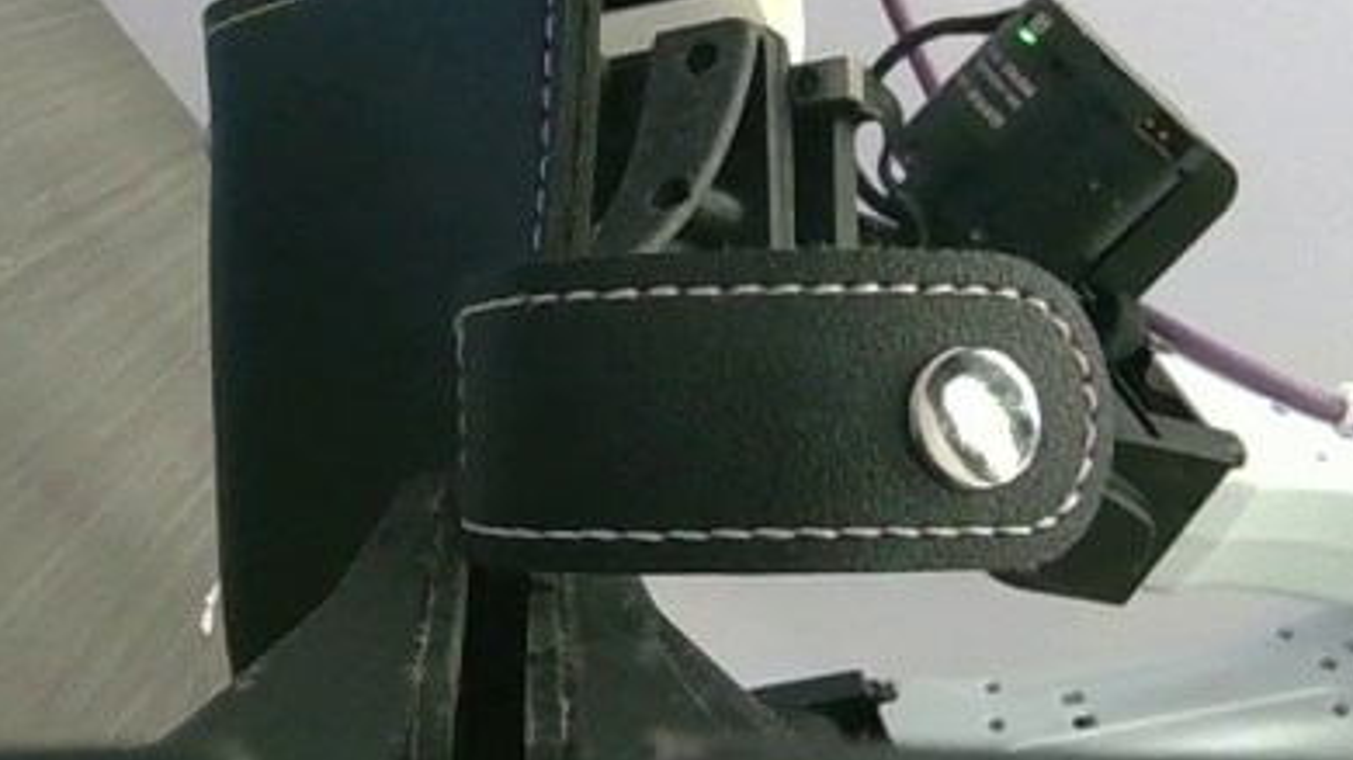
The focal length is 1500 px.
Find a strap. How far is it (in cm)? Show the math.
Position in the image: (695, 442)
Edge pixels: (463, 411), (1108, 411)
Size in pixels = 1108 - 463 = 645 px
Actual size ≈ 4.2 cm
Depth = focal length · actual size / size in pixels = 1500 · 4.2 / 645 = 9.8 cm
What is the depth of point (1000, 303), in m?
0.10
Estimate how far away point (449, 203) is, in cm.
13.7
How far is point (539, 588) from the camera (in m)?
0.11
